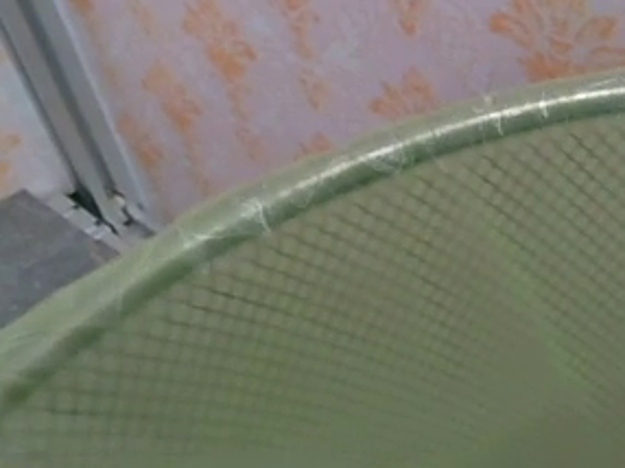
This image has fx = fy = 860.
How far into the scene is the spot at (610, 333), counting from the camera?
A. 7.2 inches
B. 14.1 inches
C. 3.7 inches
A
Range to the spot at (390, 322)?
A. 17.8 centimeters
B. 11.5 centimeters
A
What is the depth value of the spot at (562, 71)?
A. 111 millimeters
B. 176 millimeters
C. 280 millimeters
C
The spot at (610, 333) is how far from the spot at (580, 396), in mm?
22 millimeters
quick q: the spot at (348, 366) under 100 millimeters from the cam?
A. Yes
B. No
B
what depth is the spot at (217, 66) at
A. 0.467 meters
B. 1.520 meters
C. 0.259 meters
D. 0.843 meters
A
